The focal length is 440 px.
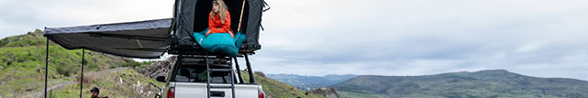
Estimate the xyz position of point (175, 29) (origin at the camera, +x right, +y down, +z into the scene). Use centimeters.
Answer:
(-231, -38, 819)

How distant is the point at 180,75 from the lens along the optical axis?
27.6 ft

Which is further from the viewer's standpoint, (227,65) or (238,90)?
(227,65)

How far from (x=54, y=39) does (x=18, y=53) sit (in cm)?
2897

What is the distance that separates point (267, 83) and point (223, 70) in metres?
47.9

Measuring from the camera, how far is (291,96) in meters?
52.0

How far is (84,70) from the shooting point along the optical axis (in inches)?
1271

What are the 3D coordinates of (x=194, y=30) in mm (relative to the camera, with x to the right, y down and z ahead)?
(-2033, -377, 8621)

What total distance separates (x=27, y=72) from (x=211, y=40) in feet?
77.0

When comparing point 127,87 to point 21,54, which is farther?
point 21,54

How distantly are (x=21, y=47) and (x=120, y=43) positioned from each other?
33463 mm

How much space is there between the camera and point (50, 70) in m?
27.1

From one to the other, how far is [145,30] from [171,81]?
104 cm

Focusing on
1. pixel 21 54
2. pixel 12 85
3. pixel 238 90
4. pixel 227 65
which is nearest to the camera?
pixel 238 90

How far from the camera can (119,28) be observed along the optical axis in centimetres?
707

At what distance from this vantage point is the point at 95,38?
8.58 meters

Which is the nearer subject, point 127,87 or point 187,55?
point 187,55

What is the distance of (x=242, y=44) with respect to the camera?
8.19 meters

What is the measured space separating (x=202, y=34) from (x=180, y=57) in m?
0.78

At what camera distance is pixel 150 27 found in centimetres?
729

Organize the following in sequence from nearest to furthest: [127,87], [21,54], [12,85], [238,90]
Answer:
[238,90]
[12,85]
[127,87]
[21,54]

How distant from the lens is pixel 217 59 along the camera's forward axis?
830 centimetres

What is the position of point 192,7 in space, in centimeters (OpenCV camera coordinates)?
(-187, -75, 772)
